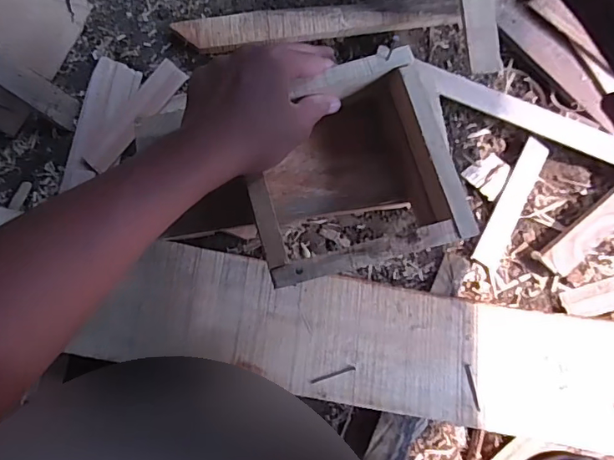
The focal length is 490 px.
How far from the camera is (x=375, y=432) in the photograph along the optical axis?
20.60 inches

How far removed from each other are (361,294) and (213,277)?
0.152 metres

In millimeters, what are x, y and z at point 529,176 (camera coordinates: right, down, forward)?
(234, -61, 569)

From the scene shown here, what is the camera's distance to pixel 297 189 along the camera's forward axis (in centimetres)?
43.0

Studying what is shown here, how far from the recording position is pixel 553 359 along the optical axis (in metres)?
0.538

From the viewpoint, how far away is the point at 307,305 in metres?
0.516

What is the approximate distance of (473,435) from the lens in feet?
1.793

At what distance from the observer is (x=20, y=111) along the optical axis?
499 mm

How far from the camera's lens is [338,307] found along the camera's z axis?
20.48 inches

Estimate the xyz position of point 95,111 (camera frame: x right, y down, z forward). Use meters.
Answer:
(-0.240, -0.135, 0.521)

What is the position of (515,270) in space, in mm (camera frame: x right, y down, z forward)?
(216, 39, 569)

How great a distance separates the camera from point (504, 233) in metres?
0.563

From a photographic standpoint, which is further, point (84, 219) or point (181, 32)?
point (181, 32)

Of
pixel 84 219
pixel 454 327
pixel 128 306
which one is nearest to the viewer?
pixel 84 219

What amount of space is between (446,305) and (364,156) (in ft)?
0.625

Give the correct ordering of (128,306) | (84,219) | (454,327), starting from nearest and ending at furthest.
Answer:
(84,219), (128,306), (454,327)

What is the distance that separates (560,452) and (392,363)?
17.6 centimetres

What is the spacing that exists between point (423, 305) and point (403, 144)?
0.190 metres

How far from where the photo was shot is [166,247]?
1.640ft

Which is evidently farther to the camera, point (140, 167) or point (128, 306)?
point (128, 306)

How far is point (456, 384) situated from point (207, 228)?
0.948 ft

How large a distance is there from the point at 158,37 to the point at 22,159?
0.209m
